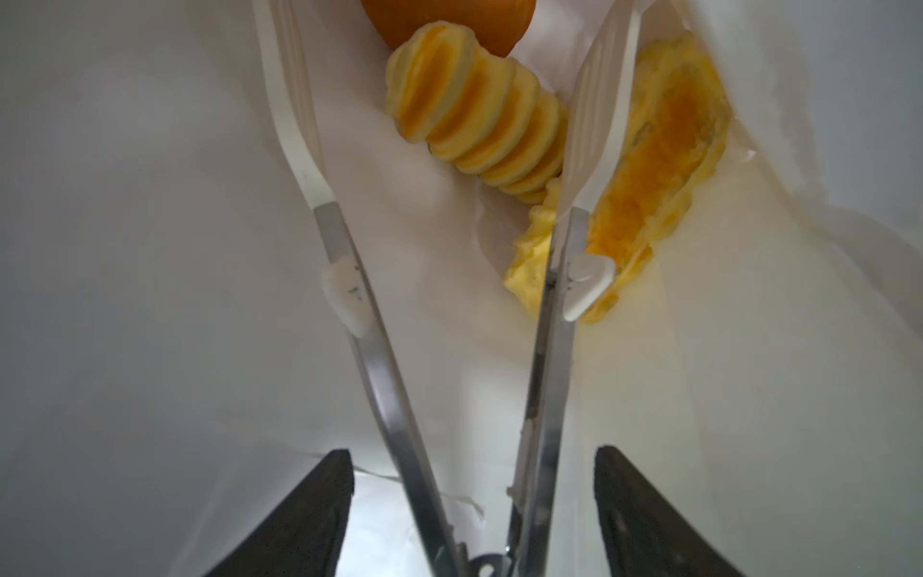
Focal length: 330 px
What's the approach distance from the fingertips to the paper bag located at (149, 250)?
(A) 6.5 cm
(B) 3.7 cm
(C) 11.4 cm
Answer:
A
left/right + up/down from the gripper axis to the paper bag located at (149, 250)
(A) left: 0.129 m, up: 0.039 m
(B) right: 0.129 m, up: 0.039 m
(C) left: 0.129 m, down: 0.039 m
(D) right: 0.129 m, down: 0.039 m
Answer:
A
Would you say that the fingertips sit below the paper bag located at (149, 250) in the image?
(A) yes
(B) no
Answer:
A
